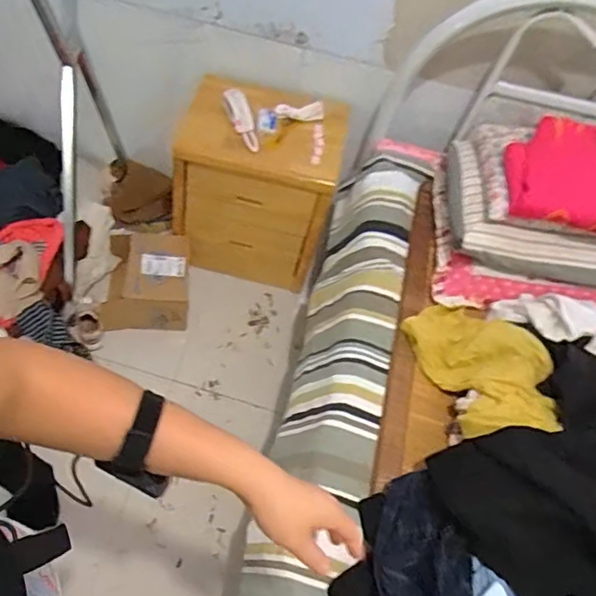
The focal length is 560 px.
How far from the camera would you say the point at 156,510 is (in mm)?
1329

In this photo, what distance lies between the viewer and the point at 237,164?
1470mm

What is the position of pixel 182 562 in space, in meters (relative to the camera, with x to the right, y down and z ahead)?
(-0.281, 0.647, 1.291)

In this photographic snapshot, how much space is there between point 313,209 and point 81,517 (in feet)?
3.335

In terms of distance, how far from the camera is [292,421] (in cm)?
122.1

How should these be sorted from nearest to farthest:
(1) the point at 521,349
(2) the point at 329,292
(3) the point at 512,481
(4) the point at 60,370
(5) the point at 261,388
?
(4) the point at 60,370 < (3) the point at 512,481 < (1) the point at 521,349 < (2) the point at 329,292 < (5) the point at 261,388

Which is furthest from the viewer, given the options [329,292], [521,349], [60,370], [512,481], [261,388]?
[261,388]

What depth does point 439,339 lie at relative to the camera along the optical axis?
1257 mm

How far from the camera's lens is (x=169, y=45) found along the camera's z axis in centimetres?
163.6

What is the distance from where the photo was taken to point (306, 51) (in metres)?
1.640

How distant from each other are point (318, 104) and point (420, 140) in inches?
12.39

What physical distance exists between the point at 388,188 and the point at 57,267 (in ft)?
3.043

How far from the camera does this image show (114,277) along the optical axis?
1.604 m

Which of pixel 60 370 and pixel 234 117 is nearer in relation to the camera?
pixel 60 370

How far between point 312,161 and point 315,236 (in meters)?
0.240

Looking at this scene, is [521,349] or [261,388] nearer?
[521,349]

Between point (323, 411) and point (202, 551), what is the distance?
1.652 feet

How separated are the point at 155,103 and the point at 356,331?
1.033 m

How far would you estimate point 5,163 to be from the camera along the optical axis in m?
1.695

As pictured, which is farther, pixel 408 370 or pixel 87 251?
pixel 87 251

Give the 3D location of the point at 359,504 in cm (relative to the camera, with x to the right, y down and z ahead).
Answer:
(11.0, 38.2, 102.7)

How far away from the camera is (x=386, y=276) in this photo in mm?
1386

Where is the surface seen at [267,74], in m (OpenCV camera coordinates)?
(-0.099, -0.638, 1.683)
